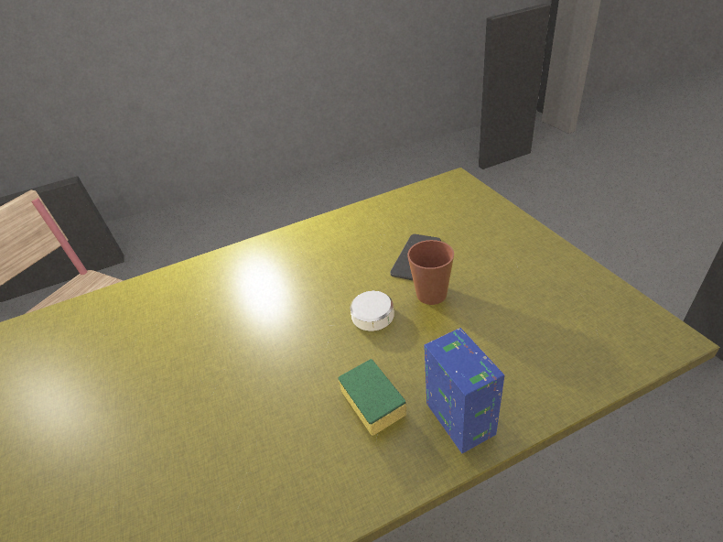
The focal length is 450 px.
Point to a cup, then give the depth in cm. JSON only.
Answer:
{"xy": [434, 277], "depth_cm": 85.5}

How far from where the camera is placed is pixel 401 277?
98.4 centimetres

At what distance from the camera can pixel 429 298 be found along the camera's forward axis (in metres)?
0.901

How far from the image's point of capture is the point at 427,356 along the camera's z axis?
65.3 centimetres

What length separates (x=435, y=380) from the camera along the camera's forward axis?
662 millimetres

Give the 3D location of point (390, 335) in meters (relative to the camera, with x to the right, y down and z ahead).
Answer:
(0.056, 0.124, 0.867)

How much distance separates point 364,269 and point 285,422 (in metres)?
0.397

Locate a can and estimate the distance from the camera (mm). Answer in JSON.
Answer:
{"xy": [372, 310], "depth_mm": 873}

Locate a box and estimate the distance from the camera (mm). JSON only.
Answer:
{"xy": [463, 388], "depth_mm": 585}

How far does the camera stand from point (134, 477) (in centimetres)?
70.7

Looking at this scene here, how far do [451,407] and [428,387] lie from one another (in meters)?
0.067

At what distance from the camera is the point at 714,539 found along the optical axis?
1314 millimetres

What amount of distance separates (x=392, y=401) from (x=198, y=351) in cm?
41.7

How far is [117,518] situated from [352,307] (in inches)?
19.71

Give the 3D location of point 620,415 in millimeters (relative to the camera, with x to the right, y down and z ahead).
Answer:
(937, 523, 1635)

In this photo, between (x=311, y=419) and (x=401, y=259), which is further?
(x=401, y=259)

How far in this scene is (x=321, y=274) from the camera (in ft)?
3.379

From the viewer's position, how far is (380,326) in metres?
0.870

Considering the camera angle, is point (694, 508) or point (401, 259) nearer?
point (401, 259)

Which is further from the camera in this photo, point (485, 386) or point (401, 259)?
point (401, 259)

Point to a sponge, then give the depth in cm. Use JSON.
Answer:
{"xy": [372, 396], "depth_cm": 72.2}
